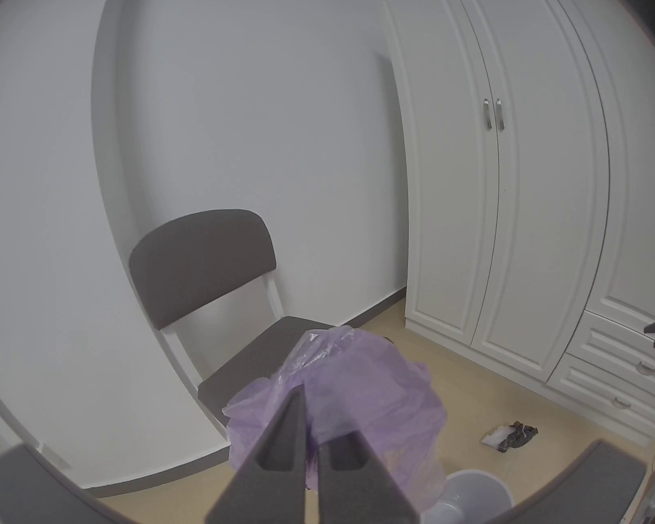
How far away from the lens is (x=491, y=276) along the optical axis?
0.726m

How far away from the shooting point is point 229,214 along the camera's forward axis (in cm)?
50.0

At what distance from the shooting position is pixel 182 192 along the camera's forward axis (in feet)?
1.867

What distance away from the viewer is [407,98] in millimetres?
763

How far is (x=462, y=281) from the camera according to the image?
84.0cm

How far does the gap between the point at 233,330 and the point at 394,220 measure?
1.072 meters

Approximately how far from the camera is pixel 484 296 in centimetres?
76.7

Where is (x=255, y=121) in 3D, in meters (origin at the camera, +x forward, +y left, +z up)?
(0.664, 0.250, 0.521)

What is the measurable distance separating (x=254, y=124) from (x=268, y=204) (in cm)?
30.7

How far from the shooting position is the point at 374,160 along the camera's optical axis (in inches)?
41.76

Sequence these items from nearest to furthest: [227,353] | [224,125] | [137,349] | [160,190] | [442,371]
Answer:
1. [137,349]
2. [160,190]
3. [224,125]
4. [227,353]
5. [442,371]

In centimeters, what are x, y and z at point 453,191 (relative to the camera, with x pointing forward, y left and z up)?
(77.0, -51.1, 28.8)

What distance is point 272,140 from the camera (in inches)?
28.35

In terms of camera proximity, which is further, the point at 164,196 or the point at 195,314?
the point at 195,314

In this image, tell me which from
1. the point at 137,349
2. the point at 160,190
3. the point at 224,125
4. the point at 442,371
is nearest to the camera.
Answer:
the point at 137,349

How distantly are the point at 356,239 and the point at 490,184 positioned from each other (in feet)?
2.139

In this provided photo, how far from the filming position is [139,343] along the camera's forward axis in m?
0.337

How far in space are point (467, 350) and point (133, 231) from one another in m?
1.447

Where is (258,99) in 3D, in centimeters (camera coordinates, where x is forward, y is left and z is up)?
(64.8, 24.0, 61.5)

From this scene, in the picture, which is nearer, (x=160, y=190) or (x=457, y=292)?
(x=160, y=190)

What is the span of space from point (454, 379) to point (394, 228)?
2.922ft

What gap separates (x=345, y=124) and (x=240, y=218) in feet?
2.392
